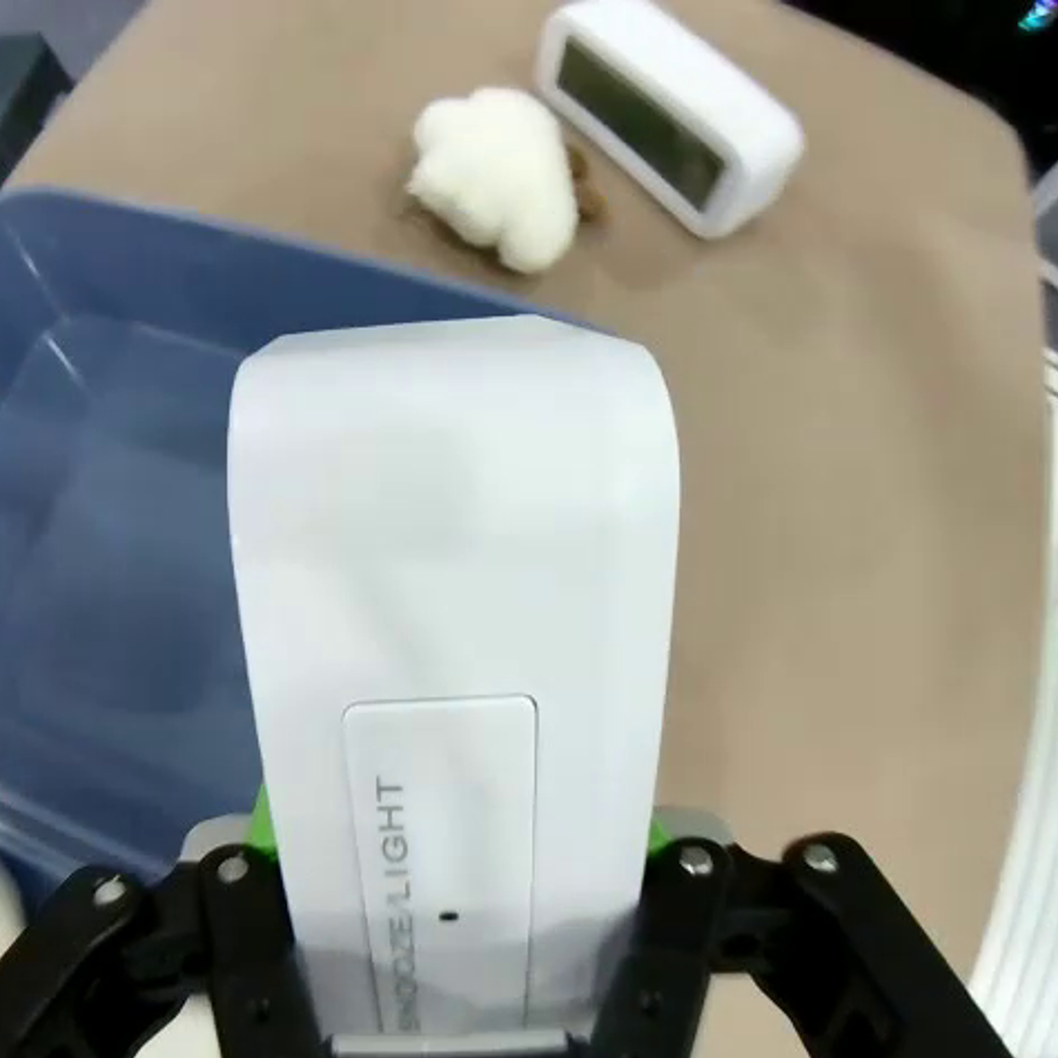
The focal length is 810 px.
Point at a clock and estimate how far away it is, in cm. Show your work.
Pixel: (448, 580)
Edge pixels: (251, 694), (667, 662)
Size in pixels = √((667 − 251)² + (694 − 662)²) = 417 px
Physical size ≈ 4.7 cm
Depth = focal length × physical size ÷ size in pixels = 810 × 4.7 ÷ 417 = 9.1 cm
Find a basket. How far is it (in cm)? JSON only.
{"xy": [50, 537], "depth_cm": 31.4}
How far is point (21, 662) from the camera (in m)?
0.298
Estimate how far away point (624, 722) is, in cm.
9.0
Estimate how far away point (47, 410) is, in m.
0.329
